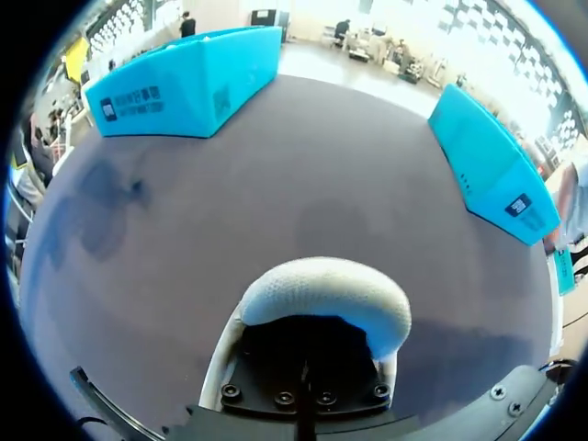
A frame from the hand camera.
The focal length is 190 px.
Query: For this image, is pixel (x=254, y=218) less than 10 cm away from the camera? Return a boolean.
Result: false
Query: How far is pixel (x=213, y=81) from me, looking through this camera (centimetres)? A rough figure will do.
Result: about 17 cm
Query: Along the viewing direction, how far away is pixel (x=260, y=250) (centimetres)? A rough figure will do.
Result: about 16 cm
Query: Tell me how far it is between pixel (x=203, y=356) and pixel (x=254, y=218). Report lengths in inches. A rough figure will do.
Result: about 5 in
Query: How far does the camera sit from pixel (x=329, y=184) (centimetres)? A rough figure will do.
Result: about 21 cm
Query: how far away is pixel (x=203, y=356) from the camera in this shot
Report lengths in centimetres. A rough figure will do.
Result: about 11 cm
